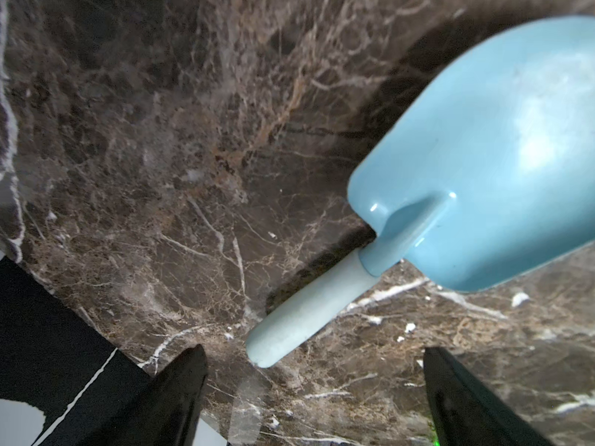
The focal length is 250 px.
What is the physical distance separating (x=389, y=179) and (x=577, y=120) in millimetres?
54

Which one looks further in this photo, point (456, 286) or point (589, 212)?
point (456, 286)

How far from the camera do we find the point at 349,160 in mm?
105

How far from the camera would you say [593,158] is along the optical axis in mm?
69

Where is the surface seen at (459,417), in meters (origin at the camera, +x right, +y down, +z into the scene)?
(0.049, 0.056, 0.075)

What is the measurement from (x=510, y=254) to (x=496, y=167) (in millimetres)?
34

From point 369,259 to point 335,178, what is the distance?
0.122ft

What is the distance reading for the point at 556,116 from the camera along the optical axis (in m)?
0.067

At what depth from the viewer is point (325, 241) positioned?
0.130 m

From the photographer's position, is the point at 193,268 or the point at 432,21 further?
the point at 193,268

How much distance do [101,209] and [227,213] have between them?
0.336ft

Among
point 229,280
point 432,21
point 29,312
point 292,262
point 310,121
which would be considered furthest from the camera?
point 29,312

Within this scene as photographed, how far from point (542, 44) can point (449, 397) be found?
0.097m

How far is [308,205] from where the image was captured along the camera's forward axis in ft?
0.403

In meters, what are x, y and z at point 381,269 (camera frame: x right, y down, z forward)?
(0.038, 0.019, 0.111)

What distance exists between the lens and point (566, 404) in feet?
0.431

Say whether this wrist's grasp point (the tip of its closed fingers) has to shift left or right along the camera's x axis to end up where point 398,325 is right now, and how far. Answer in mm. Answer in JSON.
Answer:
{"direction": "right", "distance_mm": 53}

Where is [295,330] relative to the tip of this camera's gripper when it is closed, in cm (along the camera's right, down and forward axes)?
(-0.7, 0.7, 4.2)

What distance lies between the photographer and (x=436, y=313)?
13.0 centimetres

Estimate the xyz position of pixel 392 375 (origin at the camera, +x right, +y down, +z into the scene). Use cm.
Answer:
(6.5, 9.7, 16.9)

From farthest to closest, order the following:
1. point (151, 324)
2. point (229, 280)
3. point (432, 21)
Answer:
point (151, 324) → point (229, 280) → point (432, 21)

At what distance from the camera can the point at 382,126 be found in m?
0.094

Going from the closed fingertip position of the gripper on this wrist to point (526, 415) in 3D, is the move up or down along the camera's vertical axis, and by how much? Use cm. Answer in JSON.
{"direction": "down", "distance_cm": 6.1}

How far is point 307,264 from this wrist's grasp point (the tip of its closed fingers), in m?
0.053

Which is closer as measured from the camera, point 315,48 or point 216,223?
point 315,48

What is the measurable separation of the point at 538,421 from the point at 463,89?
0.193 meters

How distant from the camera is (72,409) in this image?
0.304 m
